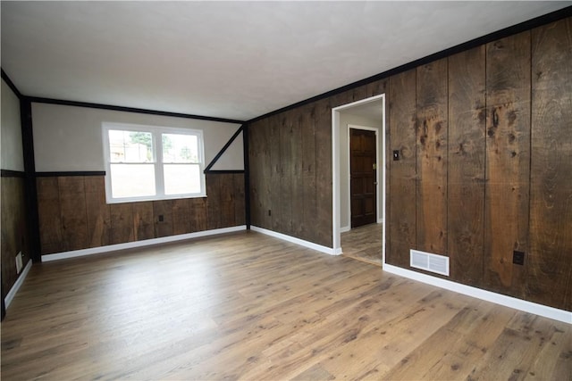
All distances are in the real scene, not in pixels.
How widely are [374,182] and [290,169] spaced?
7.98ft

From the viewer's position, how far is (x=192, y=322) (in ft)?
7.60

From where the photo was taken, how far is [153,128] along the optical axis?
497 centimetres

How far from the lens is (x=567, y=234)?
213 centimetres

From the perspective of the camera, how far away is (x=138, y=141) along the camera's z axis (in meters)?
4.86

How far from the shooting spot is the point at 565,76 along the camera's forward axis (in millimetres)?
2086

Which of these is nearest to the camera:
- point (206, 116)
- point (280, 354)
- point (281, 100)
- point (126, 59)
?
point (280, 354)

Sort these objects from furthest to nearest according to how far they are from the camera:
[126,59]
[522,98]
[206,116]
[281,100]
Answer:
[206,116] → [281,100] → [126,59] → [522,98]

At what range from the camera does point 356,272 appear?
3391mm

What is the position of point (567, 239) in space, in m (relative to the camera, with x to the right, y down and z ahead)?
(2.26, 0.39, 2.13)

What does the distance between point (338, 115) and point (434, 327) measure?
2.99m

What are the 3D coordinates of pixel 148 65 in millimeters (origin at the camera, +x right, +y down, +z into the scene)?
(-1499, -1367, 2904)

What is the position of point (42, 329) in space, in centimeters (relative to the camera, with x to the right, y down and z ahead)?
(-205, 118, 224)

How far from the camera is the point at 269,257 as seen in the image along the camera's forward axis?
409 centimetres

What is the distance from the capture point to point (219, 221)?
229 inches

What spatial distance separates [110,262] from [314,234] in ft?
10.4

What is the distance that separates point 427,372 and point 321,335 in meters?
0.74

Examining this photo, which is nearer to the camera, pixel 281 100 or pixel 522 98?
pixel 522 98

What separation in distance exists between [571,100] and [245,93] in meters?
3.50

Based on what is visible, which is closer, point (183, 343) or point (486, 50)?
point (183, 343)

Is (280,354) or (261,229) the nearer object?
(280,354)

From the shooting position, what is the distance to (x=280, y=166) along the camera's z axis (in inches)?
205

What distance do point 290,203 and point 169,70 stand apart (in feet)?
9.52
